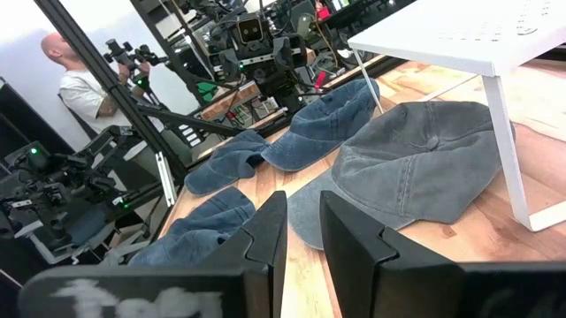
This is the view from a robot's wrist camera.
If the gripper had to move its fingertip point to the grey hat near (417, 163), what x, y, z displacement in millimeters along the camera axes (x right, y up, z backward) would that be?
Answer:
(126, 13, -176)
